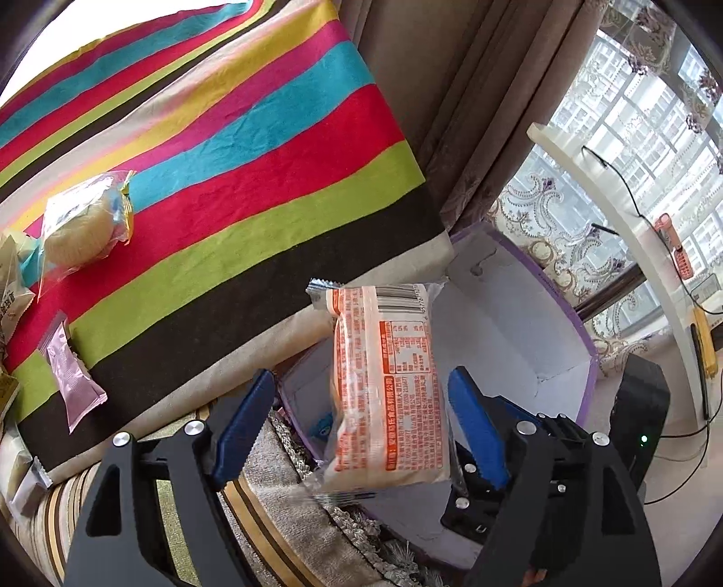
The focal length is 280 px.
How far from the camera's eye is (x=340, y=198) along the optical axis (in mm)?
224

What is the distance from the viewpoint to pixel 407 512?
0.231 m

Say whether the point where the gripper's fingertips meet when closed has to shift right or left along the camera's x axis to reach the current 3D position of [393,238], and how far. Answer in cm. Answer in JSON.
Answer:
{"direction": "right", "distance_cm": 2.5}

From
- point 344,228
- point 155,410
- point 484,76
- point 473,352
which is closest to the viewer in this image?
point 155,410

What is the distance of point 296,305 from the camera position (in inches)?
6.71

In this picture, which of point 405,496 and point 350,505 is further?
point 405,496

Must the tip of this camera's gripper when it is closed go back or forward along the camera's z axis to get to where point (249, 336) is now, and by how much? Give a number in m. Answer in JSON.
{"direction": "forward", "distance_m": 0.023}

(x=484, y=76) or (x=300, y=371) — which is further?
(x=484, y=76)

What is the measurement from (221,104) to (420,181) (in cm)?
23.2

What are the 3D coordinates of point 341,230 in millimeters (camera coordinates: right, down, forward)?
(-16, -53, 209)

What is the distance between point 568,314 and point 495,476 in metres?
0.320

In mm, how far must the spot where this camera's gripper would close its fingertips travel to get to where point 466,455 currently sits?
84

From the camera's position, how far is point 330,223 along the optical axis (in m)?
0.210

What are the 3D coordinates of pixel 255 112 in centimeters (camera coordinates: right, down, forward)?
(-11.0, -19.2, 22.2)

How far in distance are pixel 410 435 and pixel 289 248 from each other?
0.144m

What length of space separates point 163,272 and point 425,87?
763mm

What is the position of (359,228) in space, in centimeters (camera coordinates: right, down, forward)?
(-0.2, -5.6, 21.4)

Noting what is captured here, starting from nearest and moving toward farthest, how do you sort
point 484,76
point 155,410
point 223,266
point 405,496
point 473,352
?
point 155,410, point 223,266, point 405,496, point 473,352, point 484,76

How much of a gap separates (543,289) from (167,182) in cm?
43.6

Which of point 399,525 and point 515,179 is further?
point 515,179

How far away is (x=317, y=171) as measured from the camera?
228 millimetres

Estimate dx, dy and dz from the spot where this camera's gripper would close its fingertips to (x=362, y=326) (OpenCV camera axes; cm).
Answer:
(0.0, -2.2, 0.7)

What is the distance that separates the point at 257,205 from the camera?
0.658 ft

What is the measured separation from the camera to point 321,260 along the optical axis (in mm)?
191

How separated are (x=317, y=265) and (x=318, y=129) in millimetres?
143

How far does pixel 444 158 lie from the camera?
0.712m

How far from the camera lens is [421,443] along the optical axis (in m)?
0.112
